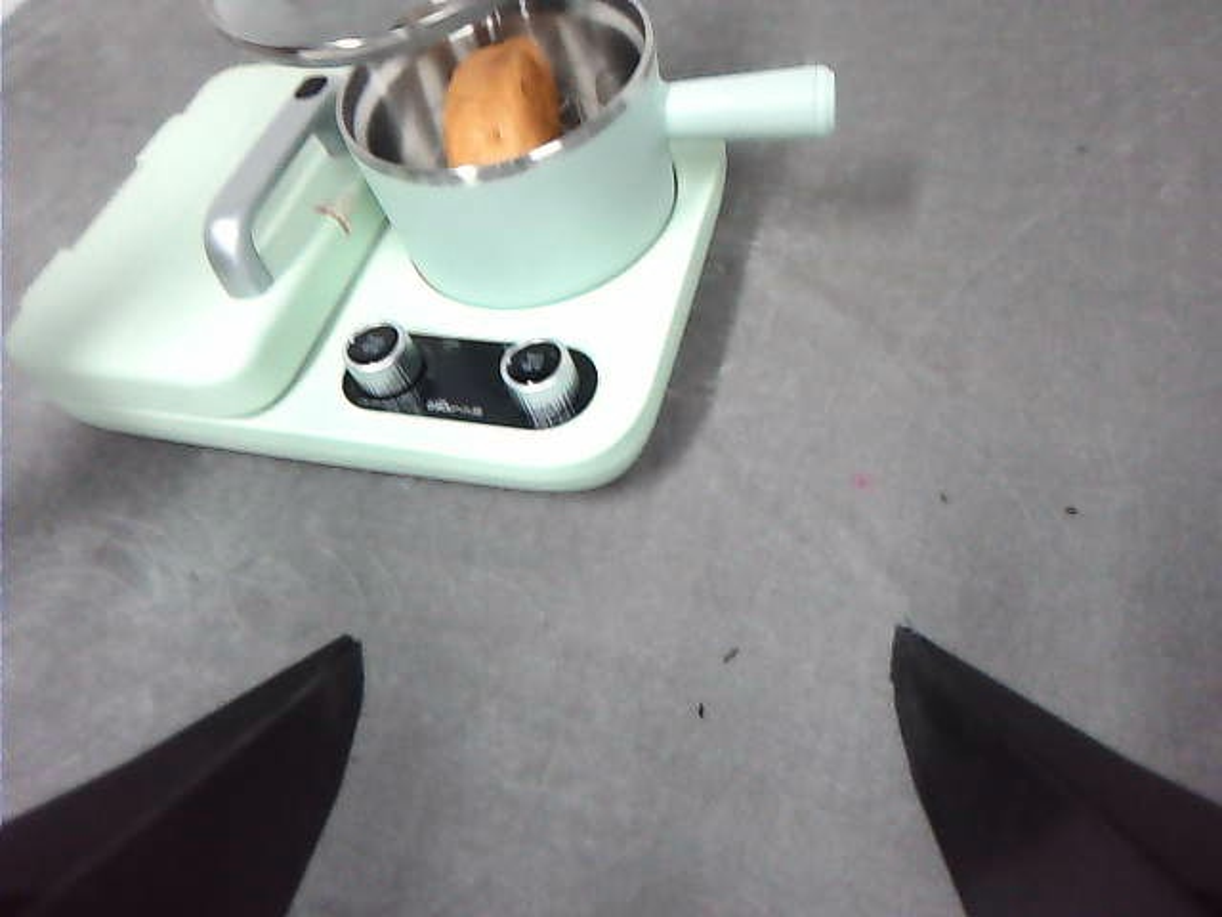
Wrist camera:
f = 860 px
Which side should I shove the lid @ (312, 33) from, left or right, so it slides out of the frame across the more distant side edge?
1. right
2. left
Answer: 2. left
To crop away whatever lies beyond the pot handle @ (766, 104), on the side opposite the lid, which edge of the image would you trim, right or left?
1. left
2. right
Answer: 2. right
Which piece, left or right, would the orange-brown potato land in if the picture were sliced top to bottom at a point between the pot handle and the orange-brown potato?
1. right
2. left
Answer: 2. left
